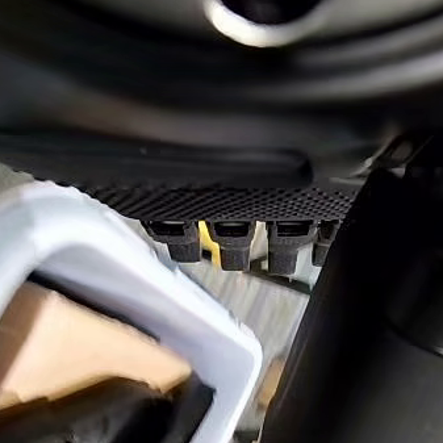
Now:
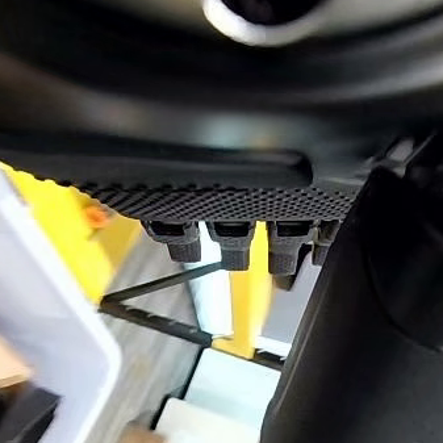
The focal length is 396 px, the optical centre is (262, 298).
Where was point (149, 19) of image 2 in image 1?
on the gripper
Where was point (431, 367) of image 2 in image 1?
on the gripper
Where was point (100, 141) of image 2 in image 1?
on the gripper
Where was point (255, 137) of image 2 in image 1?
moved
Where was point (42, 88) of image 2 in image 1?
on the gripper
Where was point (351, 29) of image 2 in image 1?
on the gripper
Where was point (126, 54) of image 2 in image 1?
on the gripper
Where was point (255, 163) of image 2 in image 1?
on the gripper
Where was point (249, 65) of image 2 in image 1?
on the gripper
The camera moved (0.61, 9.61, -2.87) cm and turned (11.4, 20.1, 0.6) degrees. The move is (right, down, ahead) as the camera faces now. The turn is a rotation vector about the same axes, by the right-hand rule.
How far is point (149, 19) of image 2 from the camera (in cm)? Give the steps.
In image 1: it moves with the camera, so can't triangulate
Depth by eye ~ 4.9 cm
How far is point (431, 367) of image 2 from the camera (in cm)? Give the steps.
In image 1: it moves with the camera, so can't triangulate
Depth by eye ~ 5.8 cm
